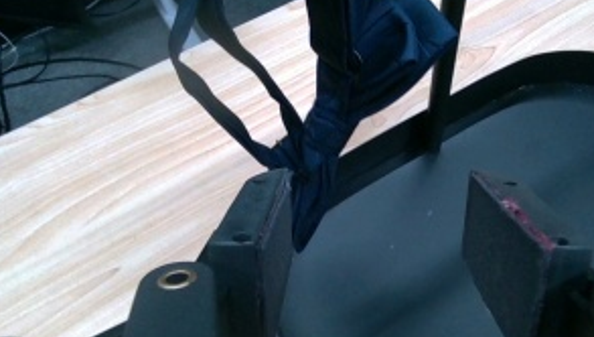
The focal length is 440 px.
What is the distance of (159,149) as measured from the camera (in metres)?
0.338

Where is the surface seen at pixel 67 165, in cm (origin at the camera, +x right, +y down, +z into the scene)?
(-17.0, -0.2, 34.2)

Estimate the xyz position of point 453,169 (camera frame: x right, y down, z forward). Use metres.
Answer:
(0.104, 0.001, 0.284)

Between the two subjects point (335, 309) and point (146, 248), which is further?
point (146, 248)

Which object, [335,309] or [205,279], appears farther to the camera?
[335,309]

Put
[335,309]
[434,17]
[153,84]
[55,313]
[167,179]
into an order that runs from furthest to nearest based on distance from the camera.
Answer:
[153,84] > [167,179] > [55,313] > [335,309] > [434,17]

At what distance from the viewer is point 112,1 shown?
1681 millimetres

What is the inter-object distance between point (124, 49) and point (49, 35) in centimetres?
31.2

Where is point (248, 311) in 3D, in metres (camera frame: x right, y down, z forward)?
(-0.008, 0.025, 0.077)

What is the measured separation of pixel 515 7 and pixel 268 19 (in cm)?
22.7

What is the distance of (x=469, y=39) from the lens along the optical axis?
0.364 m

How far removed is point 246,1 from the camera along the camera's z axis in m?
1.590

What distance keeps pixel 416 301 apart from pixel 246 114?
19.1 cm

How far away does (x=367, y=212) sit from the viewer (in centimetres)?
27.5

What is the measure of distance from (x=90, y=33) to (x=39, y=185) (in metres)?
1.421

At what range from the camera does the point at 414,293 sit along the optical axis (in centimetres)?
23.9

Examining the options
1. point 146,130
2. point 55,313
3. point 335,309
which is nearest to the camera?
point 335,309

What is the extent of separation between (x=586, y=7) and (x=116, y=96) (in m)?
0.415

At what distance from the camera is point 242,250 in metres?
0.075

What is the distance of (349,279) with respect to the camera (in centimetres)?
25.1

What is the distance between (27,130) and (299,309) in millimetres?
274

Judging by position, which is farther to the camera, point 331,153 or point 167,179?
point 167,179

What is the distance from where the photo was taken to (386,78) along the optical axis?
5.76 inches
